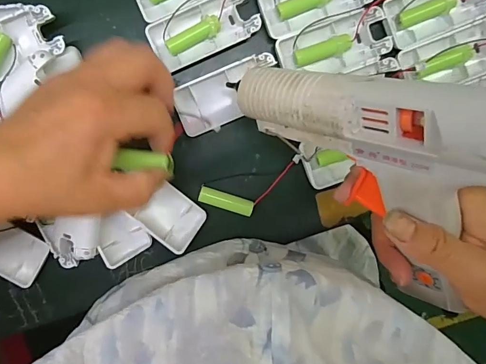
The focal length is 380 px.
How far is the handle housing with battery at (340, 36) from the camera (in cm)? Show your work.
Opposite edges: (280, 66), (390, 36)
True span ≈ 9.9 cm
Apparent span = sqrt((390 - 280)^2 + (66 - 36)^2) = 114 px
Depth = focal length * true span / apparent span = 380 * 9.9 / 114 = 33.0 cm
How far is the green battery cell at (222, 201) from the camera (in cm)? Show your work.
Opposite edges: (199, 193), (253, 209)
True span ≈ 5.1 cm
Apparent span = sqrt((253 - 199)^2 + (209 - 193)^2) = 56 px
Depth = focal length * true span / apparent span = 380 * 5.1 / 56 = 34.6 cm
